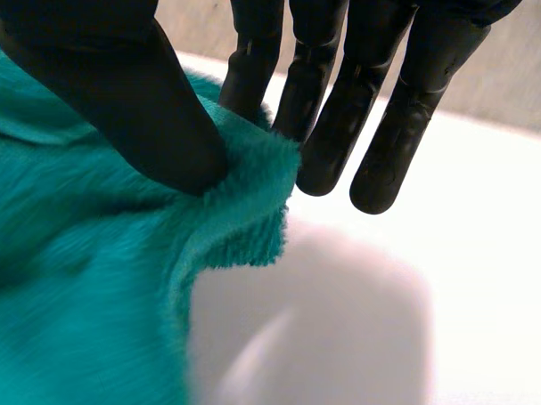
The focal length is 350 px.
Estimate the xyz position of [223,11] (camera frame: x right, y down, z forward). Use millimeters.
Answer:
(-94, -380, 691)

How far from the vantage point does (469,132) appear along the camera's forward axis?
0.470 meters

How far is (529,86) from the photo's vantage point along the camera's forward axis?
1.670 feet

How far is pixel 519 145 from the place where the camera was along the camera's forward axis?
1.445ft

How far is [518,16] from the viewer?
485mm

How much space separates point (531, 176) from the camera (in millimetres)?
344

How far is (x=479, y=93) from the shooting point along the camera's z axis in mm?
542

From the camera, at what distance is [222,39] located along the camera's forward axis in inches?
28.23

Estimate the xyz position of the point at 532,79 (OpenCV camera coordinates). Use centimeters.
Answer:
(37.5, -17.6, 50.5)

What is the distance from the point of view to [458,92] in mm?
554

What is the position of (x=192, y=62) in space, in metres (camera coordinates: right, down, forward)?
(-0.153, -0.277, 0.691)

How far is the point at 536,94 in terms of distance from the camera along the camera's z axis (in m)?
0.508
